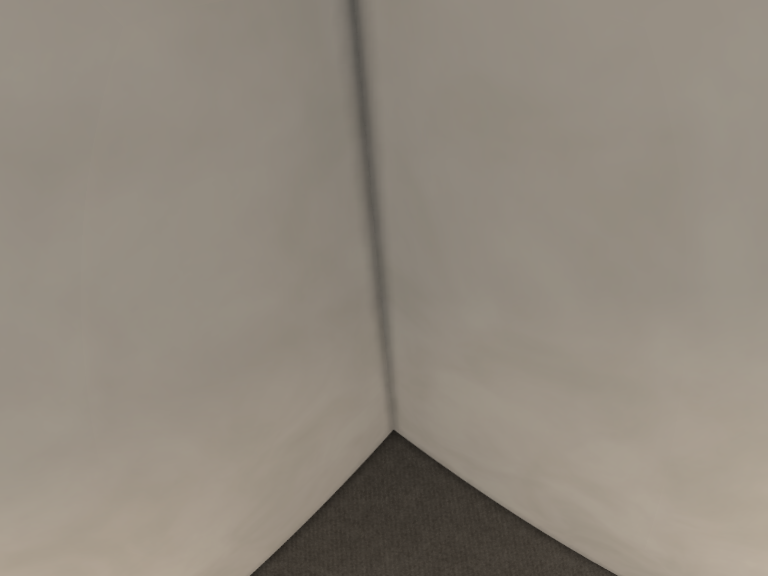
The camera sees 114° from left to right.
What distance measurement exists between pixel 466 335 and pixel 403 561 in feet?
3.560

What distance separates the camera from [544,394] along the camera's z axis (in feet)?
2.338

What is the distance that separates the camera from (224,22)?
0.324m

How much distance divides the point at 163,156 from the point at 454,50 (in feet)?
1.174

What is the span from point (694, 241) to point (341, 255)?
22.62 inches

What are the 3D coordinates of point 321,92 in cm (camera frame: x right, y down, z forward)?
(-8.7, -27.2, 48.5)

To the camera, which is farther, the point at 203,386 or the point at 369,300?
the point at 369,300

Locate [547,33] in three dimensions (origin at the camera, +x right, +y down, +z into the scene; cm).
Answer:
(16.9, -26.2, 31.3)

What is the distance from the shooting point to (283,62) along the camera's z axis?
16.25 inches

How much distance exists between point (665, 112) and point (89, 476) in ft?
2.932

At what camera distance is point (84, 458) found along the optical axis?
41.8 centimetres

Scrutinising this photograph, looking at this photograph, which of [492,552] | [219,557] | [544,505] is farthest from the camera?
[492,552]

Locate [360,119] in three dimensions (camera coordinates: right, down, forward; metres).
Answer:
(-0.037, -0.268, 0.573)

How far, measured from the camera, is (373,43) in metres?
0.465

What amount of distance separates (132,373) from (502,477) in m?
1.154

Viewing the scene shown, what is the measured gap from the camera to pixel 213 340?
55.3 cm

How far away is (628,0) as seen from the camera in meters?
0.234

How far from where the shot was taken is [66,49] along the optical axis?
0.702 feet

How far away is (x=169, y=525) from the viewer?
2.148 feet

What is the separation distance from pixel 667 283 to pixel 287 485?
1.095 m

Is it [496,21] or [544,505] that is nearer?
[496,21]

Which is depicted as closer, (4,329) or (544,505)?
(4,329)

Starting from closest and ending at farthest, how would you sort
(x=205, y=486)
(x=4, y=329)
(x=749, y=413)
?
(x=4, y=329)
(x=749, y=413)
(x=205, y=486)
